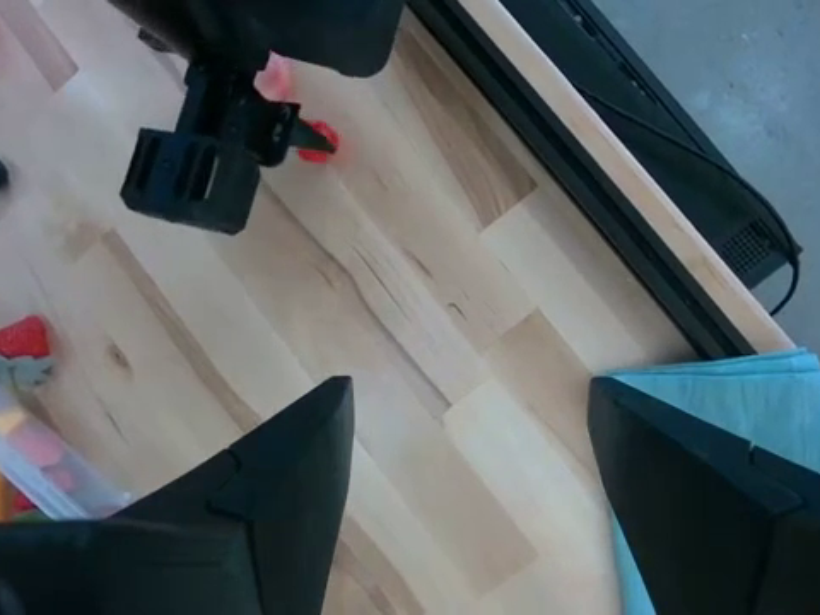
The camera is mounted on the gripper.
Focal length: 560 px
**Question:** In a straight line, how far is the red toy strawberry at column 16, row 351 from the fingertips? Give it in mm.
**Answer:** 346 mm.

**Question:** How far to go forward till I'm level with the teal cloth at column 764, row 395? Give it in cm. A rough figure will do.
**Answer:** 15 cm.

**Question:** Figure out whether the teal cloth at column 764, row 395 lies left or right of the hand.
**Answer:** Right.

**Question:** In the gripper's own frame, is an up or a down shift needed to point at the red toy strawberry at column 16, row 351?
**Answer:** Down.

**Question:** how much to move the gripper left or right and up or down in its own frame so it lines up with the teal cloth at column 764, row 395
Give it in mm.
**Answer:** Right by 159 mm and down by 87 mm.

